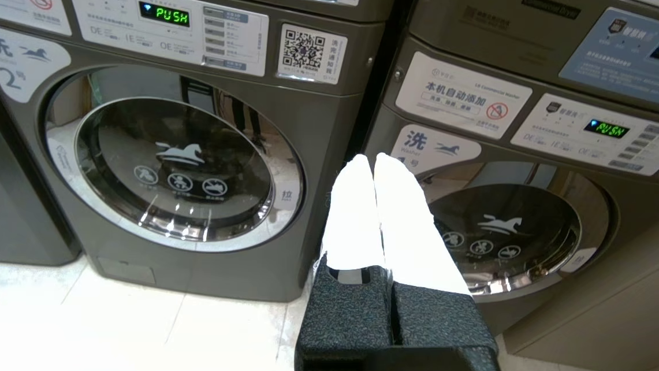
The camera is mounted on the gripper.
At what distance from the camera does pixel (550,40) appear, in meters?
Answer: 0.499 m
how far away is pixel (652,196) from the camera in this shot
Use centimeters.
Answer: 70.6 cm
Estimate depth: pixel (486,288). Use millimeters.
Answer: 967 mm
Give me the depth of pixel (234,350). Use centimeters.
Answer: 113.6 cm
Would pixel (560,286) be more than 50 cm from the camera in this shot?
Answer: Yep
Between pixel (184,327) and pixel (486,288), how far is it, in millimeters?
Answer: 876 mm
